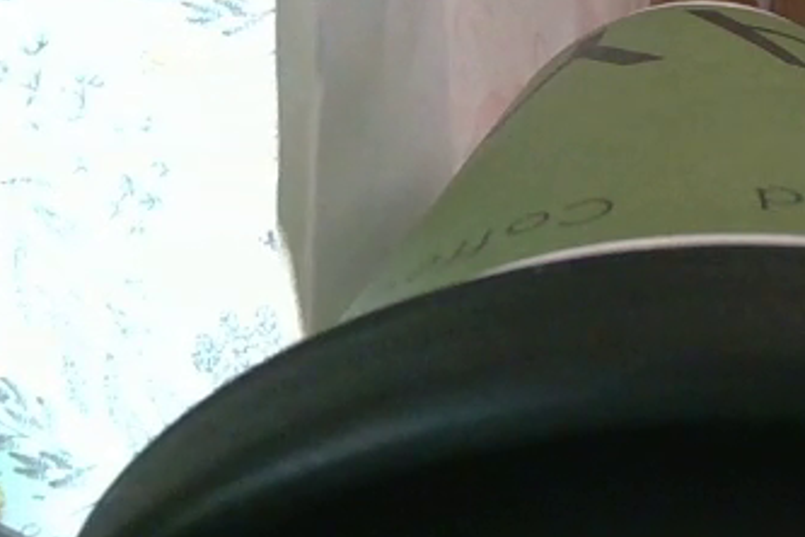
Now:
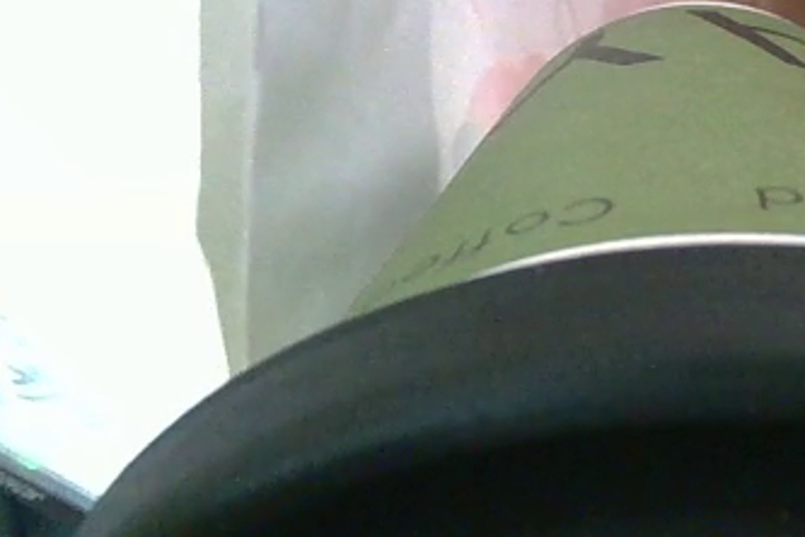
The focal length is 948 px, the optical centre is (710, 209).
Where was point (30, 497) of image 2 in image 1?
out of view
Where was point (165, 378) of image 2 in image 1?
[111, 419]
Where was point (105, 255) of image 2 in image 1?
[51, 297]
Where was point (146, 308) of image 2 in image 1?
[93, 349]
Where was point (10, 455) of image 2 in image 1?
out of view
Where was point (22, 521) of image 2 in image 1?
out of view
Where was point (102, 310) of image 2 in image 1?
[48, 353]
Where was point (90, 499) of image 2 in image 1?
out of view
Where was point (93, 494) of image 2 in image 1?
out of view
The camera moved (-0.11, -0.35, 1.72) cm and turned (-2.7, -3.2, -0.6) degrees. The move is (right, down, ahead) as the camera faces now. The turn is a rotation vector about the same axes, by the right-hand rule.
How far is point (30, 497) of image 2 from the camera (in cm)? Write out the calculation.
Same point in image 1: out of view, so can't triangulate
Depth ~ 39.5 cm
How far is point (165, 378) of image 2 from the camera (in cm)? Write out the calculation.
Same point in image 1: (111, 419)
Lens distortion: too large to triangulate
Depth ~ 38.5 cm
